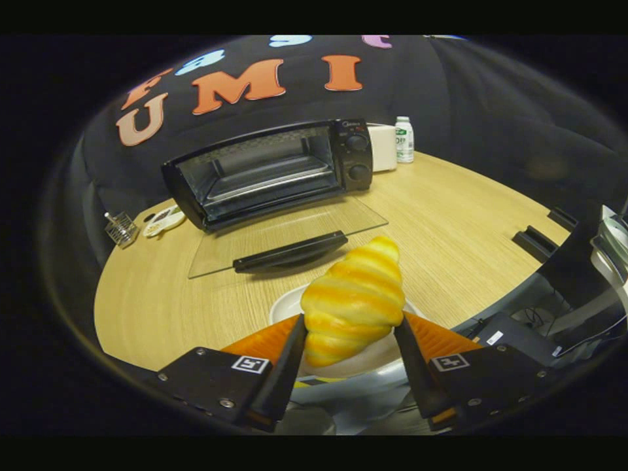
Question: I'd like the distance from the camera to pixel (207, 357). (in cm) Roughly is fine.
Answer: Close to 7 cm.

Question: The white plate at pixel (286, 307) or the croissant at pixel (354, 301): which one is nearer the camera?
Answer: The croissant is closest.

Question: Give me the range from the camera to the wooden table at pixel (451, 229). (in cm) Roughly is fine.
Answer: Looks like 29 cm.

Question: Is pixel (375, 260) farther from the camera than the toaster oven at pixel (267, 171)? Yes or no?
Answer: No

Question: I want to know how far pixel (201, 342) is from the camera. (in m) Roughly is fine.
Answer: It's 0.20 m away.

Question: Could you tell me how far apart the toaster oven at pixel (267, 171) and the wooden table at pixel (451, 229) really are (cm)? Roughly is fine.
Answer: It's about 40 cm.

